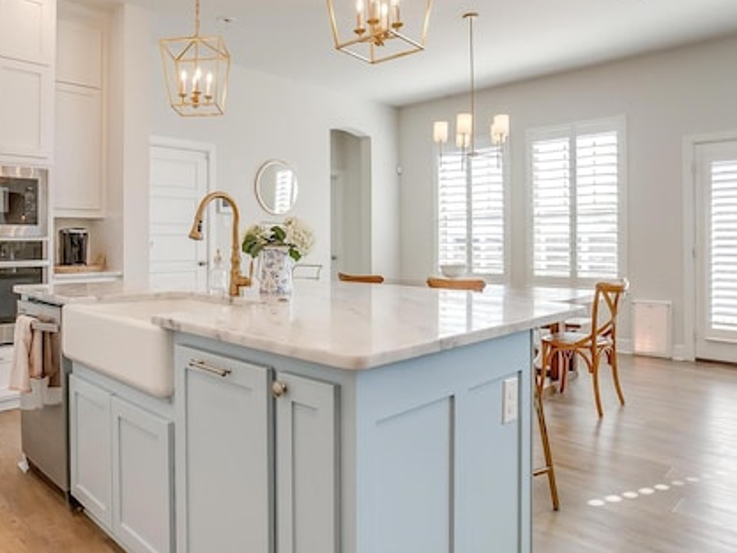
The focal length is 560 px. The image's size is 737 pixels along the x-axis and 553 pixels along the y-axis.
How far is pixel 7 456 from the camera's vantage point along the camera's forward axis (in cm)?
289

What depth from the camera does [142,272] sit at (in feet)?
14.2

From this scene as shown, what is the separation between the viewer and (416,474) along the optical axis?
4.40ft

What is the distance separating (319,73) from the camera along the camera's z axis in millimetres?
6022

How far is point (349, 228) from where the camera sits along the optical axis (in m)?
7.79

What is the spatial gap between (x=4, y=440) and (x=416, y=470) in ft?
9.59

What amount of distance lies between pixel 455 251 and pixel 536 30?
294 cm

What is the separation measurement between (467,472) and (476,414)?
15 cm

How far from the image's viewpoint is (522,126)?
6.60 meters

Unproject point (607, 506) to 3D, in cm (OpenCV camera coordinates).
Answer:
(103, 100, 260)

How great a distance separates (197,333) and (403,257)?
637 centimetres

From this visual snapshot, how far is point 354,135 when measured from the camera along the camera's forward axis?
7405 mm

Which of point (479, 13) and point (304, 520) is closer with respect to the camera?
point (304, 520)

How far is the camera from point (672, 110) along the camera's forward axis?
18.6 ft

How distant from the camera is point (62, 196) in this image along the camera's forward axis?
13.5ft

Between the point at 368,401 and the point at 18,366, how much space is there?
195 centimetres

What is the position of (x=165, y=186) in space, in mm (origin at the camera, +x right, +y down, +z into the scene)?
(-1927, -853, 5059)

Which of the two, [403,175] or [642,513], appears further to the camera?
[403,175]

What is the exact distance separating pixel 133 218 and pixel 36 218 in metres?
0.71

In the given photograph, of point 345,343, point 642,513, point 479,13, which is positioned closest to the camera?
point 345,343

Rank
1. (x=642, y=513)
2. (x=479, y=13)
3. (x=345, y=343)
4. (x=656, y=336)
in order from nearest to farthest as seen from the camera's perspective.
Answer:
(x=345, y=343), (x=642, y=513), (x=479, y=13), (x=656, y=336)

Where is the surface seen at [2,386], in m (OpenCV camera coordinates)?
(-2.52, 0.75, 3.63)
